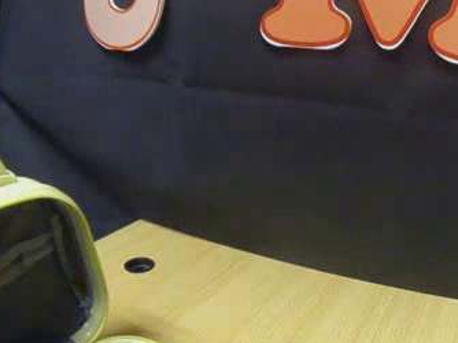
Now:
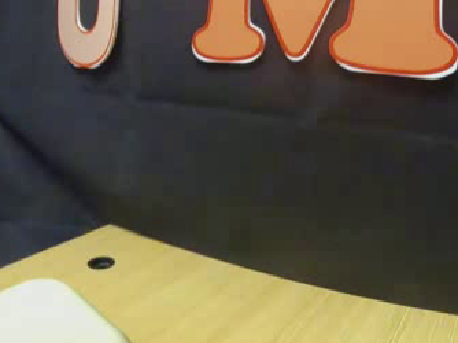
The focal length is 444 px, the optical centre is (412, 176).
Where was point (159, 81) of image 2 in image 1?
[213, 67]
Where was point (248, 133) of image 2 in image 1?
[324, 125]
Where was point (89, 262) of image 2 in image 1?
[126, 265]
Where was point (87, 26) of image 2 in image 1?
[122, 5]
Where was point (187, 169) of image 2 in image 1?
[244, 162]
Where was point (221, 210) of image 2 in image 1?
[283, 207]
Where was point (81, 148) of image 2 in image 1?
[112, 139]
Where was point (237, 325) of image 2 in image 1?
[310, 332]
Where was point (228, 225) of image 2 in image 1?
[290, 223]
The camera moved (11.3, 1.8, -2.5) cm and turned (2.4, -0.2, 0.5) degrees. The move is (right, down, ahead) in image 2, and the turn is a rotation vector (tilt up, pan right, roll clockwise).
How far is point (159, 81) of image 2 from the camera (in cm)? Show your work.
Match in image 1: (213, 67)
Lens distortion: too large to triangulate
Depth ≈ 56.6 cm
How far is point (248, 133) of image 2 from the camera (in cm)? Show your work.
Match in image 1: (324, 125)
Lens distortion: too large to triangulate
Depth ≈ 56.7 cm
